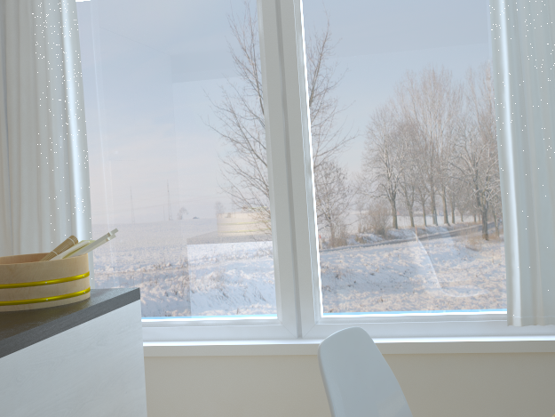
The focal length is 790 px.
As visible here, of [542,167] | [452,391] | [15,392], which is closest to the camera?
[15,392]

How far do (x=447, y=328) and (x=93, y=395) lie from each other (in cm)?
178

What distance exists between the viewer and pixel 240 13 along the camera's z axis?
3.72 meters

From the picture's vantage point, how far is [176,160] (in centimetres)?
382

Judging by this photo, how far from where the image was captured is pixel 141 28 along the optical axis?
3.83 meters

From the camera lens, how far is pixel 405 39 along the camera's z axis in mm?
3562

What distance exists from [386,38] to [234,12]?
74cm

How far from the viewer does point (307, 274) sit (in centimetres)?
368

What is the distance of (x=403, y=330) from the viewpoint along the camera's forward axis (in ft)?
11.8

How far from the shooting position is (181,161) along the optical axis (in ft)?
12.5

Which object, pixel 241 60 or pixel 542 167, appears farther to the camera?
pixel 241 60

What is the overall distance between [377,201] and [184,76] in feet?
3.65

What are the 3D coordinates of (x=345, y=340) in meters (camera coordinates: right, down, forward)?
(0.17, 0.33, 2.00)

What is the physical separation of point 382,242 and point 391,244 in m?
0.04

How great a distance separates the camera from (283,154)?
3677mm

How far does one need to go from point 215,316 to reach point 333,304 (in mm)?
577

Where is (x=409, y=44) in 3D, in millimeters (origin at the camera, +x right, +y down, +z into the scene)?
(605, -751, 3560)

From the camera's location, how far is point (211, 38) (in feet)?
12.3

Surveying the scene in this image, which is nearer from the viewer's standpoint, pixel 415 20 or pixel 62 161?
pixel 415 20

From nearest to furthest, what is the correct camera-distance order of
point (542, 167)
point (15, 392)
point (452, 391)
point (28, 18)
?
point (15, 392), point (542, 167), point (452, 391), point (28, 18)

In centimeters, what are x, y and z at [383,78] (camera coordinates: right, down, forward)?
(49, -60, 359)

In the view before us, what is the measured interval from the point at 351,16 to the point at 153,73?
101cm

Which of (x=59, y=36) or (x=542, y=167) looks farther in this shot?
(x=59, y=36)
